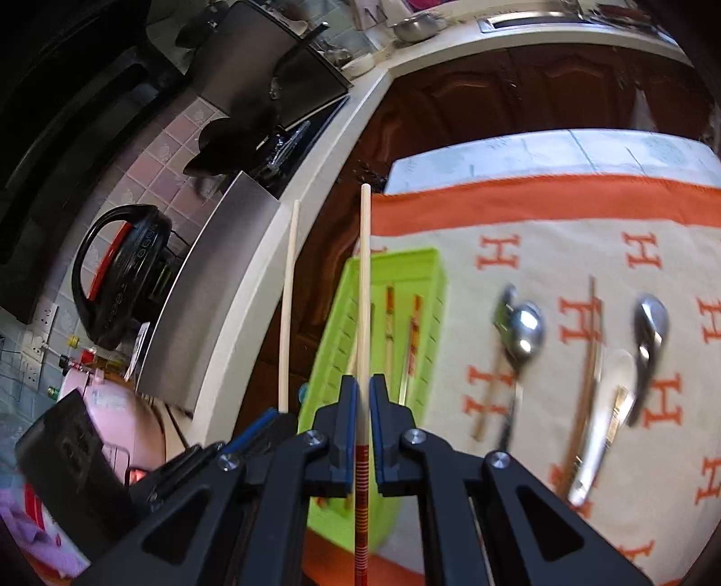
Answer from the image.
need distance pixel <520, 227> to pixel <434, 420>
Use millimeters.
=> about 228 mm
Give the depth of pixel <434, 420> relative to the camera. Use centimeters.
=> about 23.7 cm
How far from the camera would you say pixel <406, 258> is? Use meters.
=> about 0.292 m
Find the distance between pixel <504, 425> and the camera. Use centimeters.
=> about 19.8 cm
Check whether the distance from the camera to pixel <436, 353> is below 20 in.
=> yes
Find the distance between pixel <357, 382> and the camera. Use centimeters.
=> about 11.8 cm
